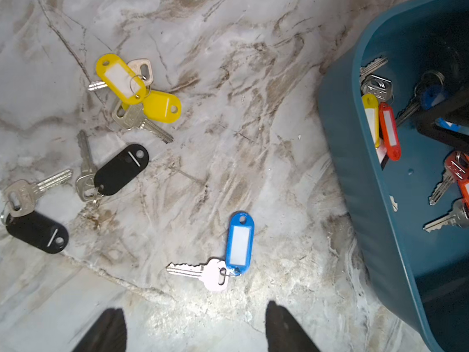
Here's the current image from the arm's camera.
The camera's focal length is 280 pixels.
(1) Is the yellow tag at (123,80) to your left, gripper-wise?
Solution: Yep
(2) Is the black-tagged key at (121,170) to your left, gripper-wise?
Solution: Yep
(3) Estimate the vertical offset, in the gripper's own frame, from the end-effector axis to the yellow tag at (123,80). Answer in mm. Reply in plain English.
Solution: For the arm to point straight at the yellow tag at (123,80), its up/down shift in gripper coordinates is 44 mm up.
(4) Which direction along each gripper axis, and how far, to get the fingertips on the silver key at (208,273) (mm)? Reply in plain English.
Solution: The TCP reaches the silver key at (208,273) after a tool-frame translation of 9 mm right, 94 mm down and 108 mm forward.
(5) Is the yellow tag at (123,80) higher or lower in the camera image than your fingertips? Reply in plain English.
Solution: The yellow tag at (123,80) is higher in the camera image.
